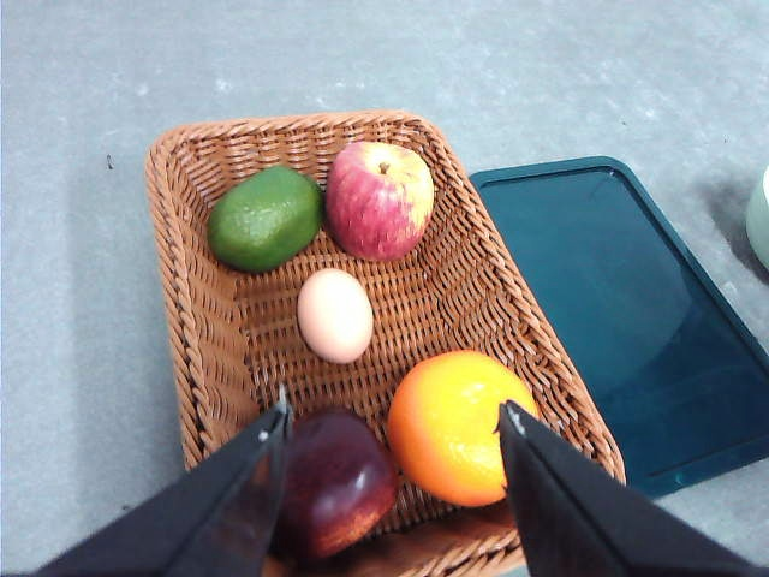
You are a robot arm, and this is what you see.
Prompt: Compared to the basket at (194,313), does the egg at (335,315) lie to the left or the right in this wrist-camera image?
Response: Right.

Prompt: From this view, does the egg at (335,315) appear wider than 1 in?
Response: Yes.

